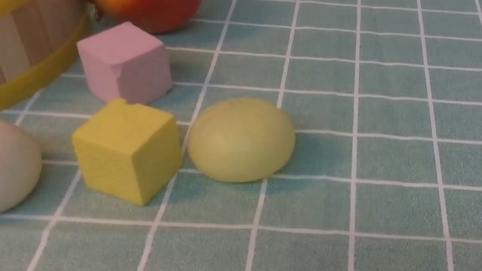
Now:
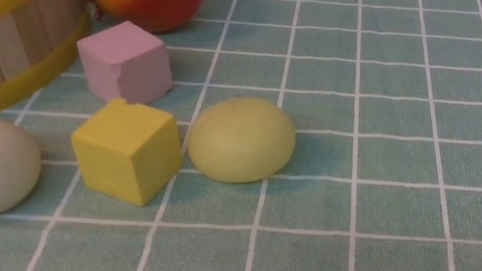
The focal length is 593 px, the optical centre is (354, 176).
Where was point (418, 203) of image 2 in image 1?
[417, 203]
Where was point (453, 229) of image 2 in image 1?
[452, 228]
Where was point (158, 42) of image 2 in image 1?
[158, 43]
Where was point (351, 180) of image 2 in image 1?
[350, 179]
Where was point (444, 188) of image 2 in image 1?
[443, 187]
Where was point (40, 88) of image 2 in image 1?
[40, 89]
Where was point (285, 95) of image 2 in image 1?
[285, 95]
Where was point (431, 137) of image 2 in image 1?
[430, 136]
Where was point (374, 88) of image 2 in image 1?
[374, 88]
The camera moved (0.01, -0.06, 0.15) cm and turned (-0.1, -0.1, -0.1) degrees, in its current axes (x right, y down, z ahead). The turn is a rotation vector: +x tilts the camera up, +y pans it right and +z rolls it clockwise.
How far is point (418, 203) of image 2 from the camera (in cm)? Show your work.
Match in image 1: (417, 203)
Lens distortion: small
Without the rotation = (417, 203) rotated by (0.1, 0.1, 0.1) degrees = (418, 202)
Shift in y = 202 − 203 = -1 px, too small to triangulate
Estimated depth ≈ 31.8 cm
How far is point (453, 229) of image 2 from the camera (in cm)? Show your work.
Match in image 1: (452, 228)
Lens distortion: small
Without the rotation = (452, 228) rotated by (0.1, 0.1, 0.1) degrees = (453, 227)
Shift in y = 227 − 229 = -2 px, too small to triangulate
Estimated depth ≈ 30.6 cm
